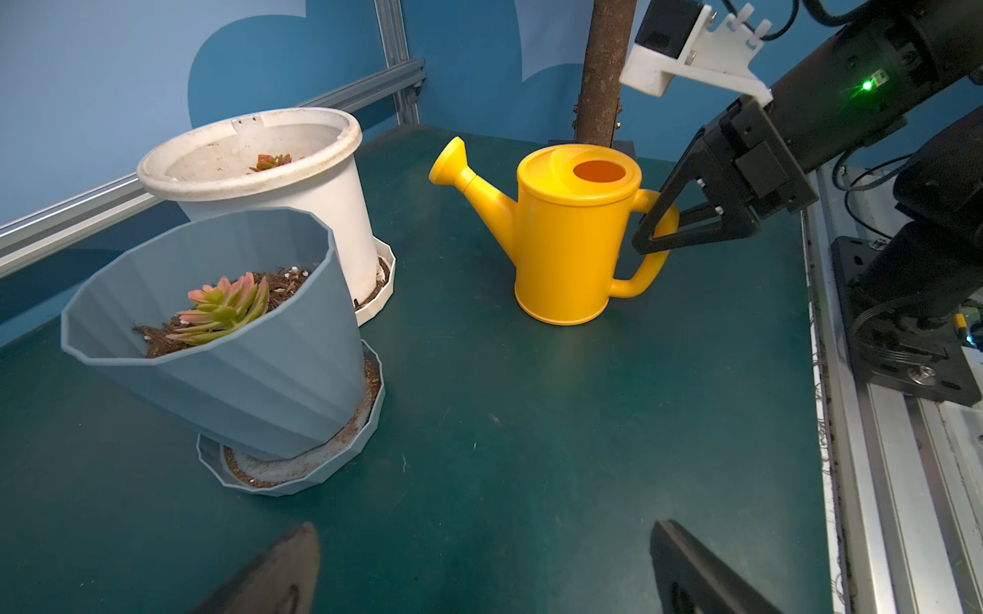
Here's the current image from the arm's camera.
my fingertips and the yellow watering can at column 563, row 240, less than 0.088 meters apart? No.
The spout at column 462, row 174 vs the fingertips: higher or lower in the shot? In the shot, the spout at column 462, row 174 appears higher than the fingertips.
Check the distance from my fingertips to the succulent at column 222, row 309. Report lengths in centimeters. The fingertips are 18.8 centimeters from the succulent at column 222, row 309.
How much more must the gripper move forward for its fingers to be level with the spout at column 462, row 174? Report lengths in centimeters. Approximately 26.4 centimeters.
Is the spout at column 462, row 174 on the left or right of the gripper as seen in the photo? Easy: left.
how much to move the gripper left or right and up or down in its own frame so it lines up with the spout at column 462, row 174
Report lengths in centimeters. The alignment correction needed for the spout at column 462, row 174 in the tool frame is 2.0 centimeters left and 6.7 centimeters up.
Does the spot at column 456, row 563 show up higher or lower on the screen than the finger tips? In the shot, the spot at column 456, row 563 appears lower than the finger tips.
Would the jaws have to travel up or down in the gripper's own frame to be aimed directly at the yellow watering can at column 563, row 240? For pointing at the yellow watering can at column 563, row 240, the required vertical shift in the gripper's own frame is up.
